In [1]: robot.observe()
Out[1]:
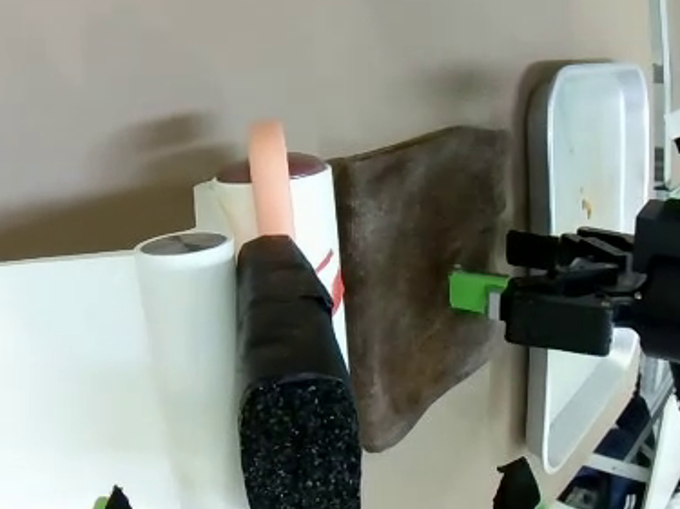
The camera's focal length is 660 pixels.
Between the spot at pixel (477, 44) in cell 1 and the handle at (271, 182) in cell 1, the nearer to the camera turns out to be the handle at (271, 182) in cell 1.
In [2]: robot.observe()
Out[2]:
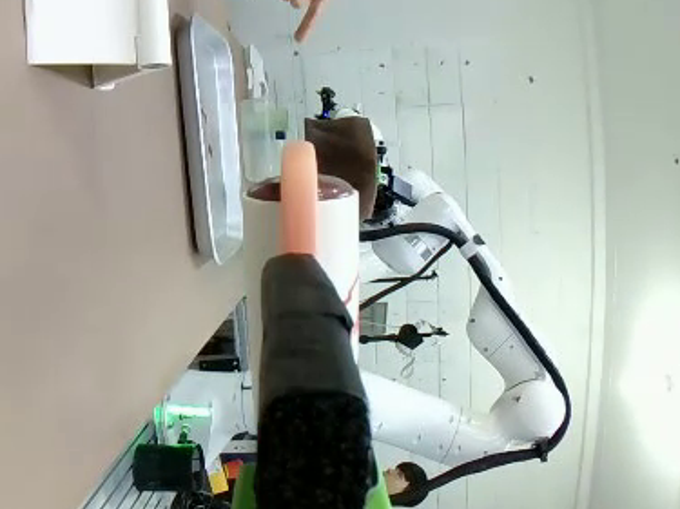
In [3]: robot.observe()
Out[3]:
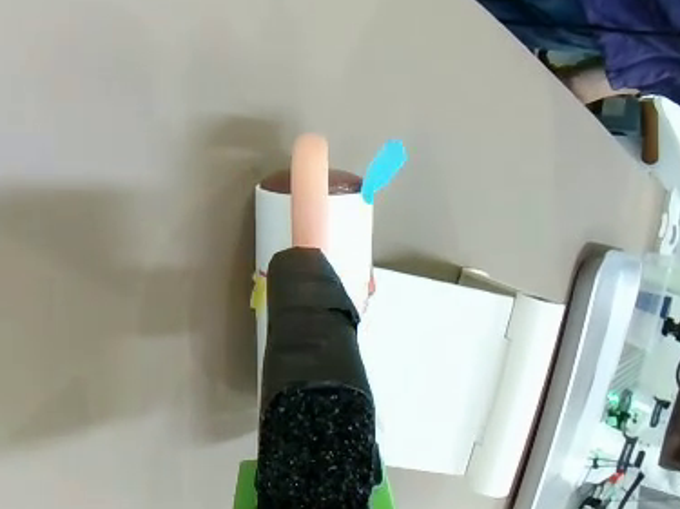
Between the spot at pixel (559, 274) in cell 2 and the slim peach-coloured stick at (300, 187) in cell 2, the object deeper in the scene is the spot at pixel (559, 274) in cell 2.
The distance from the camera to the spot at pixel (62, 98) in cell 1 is twenty-one centimetres.
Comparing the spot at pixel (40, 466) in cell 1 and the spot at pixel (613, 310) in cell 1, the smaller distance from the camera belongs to the spot at pixel (40, 466) in cell 1.
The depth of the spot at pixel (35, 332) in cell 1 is seventeen centimetres.
